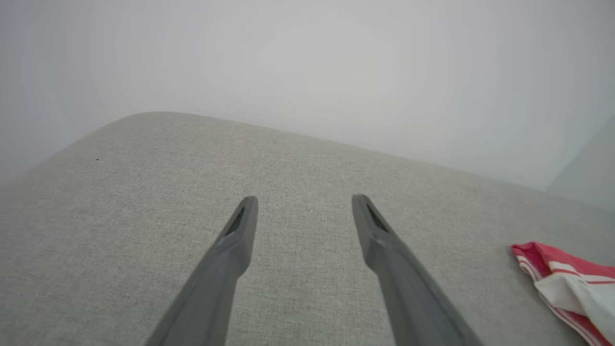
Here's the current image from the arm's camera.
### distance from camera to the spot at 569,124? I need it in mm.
The depth is 557 mm.

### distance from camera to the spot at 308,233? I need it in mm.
The depth is 220 mm.

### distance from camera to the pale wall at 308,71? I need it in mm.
The depth is 513 mm.

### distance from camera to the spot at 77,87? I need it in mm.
The depth is 551 mm.

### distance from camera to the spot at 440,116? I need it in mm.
The depth is 557 mm.

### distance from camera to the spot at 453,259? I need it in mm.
The depth is 223 mm.

